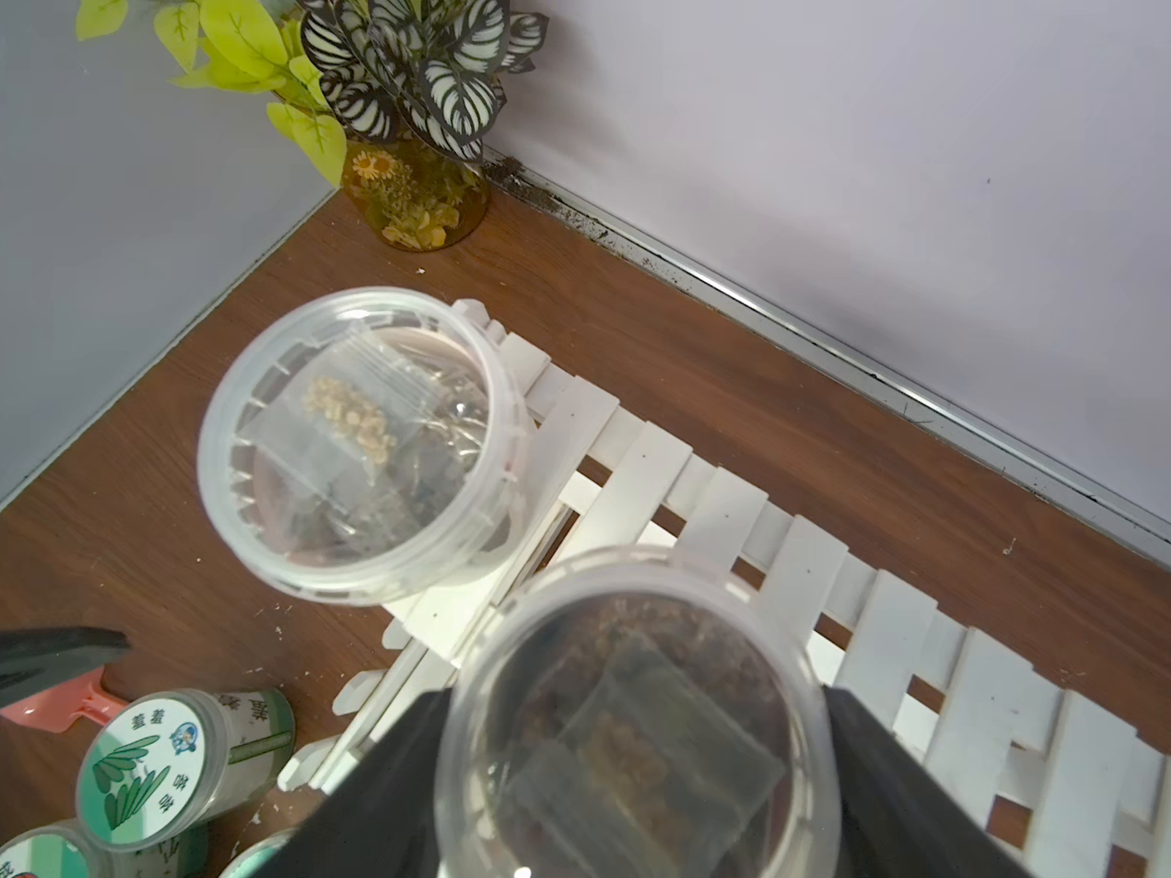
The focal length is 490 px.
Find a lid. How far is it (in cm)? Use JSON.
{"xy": [639, 745], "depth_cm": 8.4}
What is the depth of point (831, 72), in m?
0.331
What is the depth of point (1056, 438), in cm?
44.8
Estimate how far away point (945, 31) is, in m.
0.280
